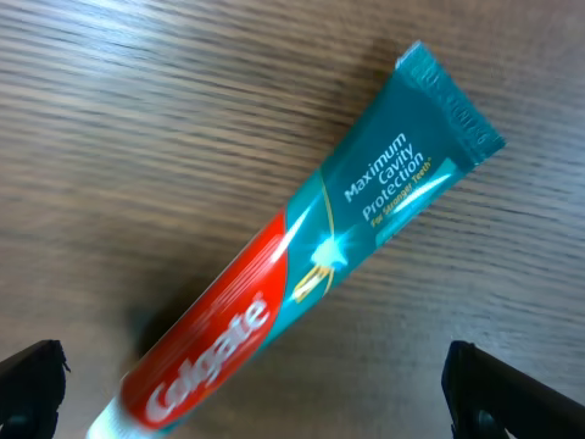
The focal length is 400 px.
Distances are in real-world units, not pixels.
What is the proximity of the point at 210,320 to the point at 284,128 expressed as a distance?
5.4cm

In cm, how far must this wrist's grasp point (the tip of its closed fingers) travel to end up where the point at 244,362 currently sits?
1.7

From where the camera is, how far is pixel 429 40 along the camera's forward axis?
0.098 meters

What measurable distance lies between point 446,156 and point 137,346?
107 mm

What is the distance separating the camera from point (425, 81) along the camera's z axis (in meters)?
0.094

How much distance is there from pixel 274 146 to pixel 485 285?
0.078 metres

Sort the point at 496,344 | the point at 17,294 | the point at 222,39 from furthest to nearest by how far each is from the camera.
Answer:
the point at 496,344 → the point at 17,294 → the point at 222,39

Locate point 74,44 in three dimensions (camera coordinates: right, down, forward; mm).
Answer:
(-52, -42, 90)

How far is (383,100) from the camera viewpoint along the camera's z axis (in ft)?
0.309

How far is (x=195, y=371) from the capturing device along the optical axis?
10.5cm

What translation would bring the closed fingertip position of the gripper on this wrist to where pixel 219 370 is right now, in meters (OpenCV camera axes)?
(-0.010, 0.007, 0.012)

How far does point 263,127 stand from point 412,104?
3.6 cm

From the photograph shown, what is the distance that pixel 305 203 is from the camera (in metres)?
0.098

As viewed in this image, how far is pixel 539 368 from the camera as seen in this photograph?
0.141 metres

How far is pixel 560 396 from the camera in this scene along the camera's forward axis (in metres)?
0.070

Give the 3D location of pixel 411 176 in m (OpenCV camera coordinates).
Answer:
(0.028, -0.010, 0.098)

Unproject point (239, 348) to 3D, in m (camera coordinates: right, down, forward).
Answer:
(-0.014, 0.034, 0.105)

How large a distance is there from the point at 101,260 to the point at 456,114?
0.102 metres

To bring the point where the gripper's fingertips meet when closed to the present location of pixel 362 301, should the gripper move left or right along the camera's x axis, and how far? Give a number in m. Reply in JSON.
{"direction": "right", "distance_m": 0.031}

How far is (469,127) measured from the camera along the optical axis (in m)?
0.097

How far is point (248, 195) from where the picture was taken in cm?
10.8

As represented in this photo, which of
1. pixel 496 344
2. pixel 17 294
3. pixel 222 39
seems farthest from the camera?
pixel 496 344

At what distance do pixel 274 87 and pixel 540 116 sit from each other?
6.9 centimetres

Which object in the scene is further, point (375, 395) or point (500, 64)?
point (375, 395)

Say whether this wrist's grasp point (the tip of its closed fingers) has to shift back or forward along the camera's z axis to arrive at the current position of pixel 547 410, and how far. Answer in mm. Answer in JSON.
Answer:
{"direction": "back", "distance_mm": 28}

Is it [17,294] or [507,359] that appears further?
[507,359]

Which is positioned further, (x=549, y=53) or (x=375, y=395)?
(x=375, y=395)
